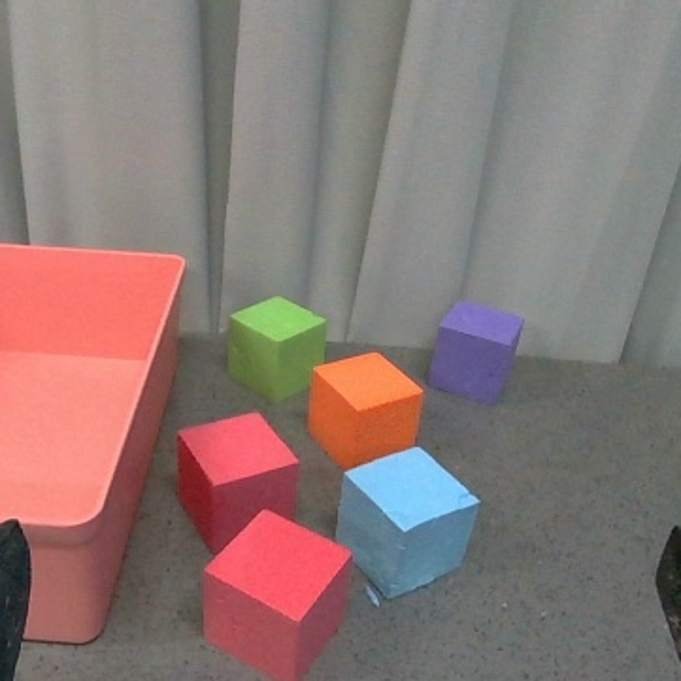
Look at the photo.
**What side-to-side motion aligns the claw with the orange cube at (365,410)? [millimeters] No need to be exact.**
58 mm right

**How far ahead along the tool axis is the orange cube at (365,410) from the TCP? [millimeters] No need to be exact.**
around 382 mm

